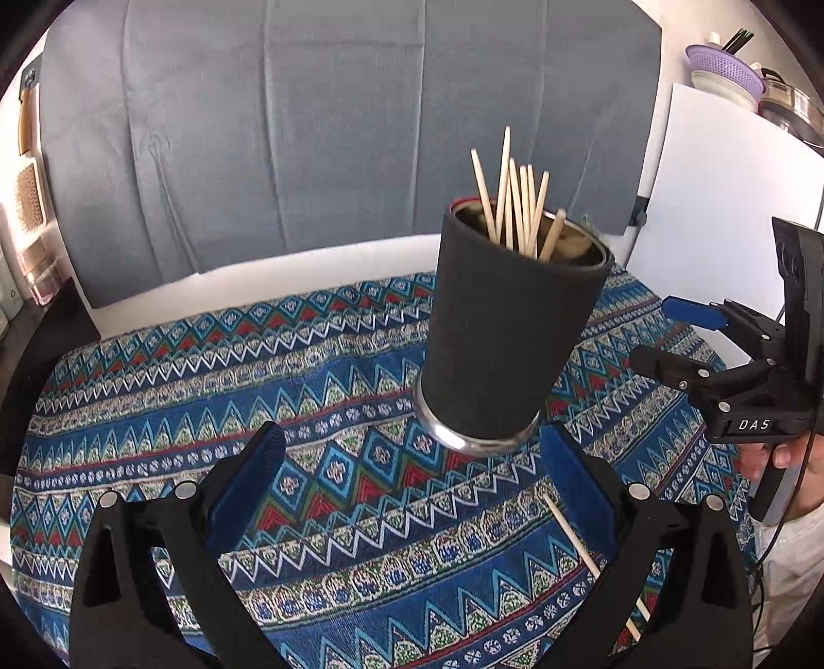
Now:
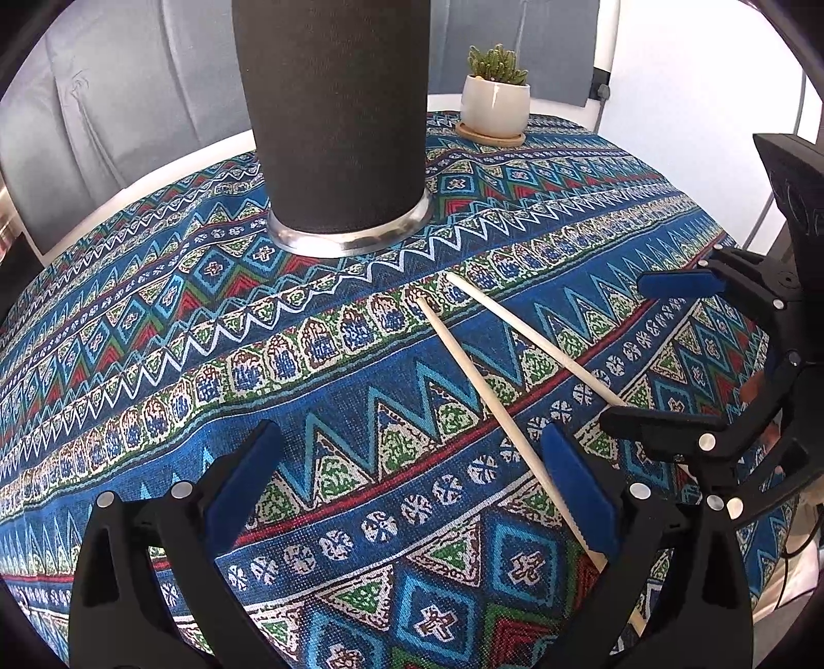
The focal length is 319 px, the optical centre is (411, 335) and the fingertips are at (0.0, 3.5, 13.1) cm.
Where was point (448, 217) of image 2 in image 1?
[554, 419]
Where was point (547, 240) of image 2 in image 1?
[613, 433]
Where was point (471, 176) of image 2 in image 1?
[565, 374]
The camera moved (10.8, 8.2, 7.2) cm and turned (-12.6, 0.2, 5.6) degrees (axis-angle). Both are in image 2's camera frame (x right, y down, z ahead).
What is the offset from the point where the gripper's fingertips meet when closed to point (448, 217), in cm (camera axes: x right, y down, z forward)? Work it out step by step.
In image 1: (554, 419)
Lens distortion: too large to triangulate
Depth ≈ 19.8 cm
Right of the camera ≈ 2.4 cm
Down from the camera ≈ -7.7 cm
From the fingertips = (right, down, depth) - fingertips = (2.4, -7.7, 19.8) - (0.0, 3.5, 13.1) = (2.4, -11.2, 6.7) cm
Would the fingertips close on that exact spot? no
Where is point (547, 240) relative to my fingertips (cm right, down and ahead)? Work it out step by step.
In image 1: (613, 433)
Lens distortion: too large to triangulate
Depth ≈ 19.1 cm
Right of the camera ≈ 9.1 cm
Down from the camera ≈ -6.3 cm
From the fingertips = (right, down, depth) - fingertips = (9.1, -6.3, 19.1) - (0.0, 3.5, 13.1) = (9.1, -9.8, 6.0) cm
Would the fingertips close on that exact spot? no
